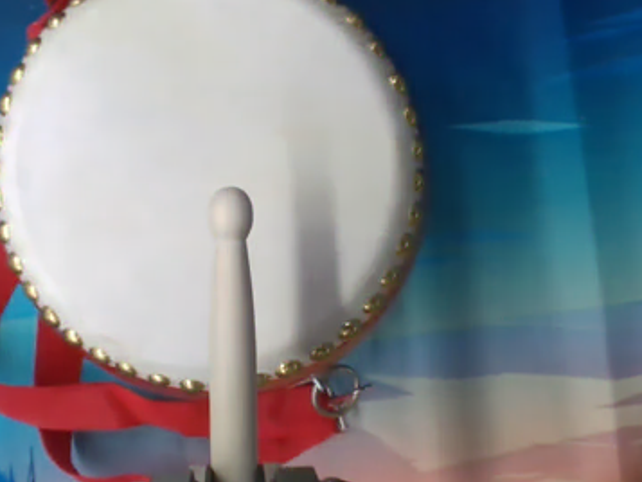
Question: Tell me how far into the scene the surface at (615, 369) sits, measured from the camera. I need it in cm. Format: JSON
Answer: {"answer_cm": 42.4}

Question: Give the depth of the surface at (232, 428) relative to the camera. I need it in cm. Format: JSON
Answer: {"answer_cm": 16.2}

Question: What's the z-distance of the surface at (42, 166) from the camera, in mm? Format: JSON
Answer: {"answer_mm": 300}

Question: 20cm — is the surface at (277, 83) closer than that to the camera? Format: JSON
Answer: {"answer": false}

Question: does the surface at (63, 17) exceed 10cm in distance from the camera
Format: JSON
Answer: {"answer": true}

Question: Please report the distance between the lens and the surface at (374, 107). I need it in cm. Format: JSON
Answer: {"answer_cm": 30.6}

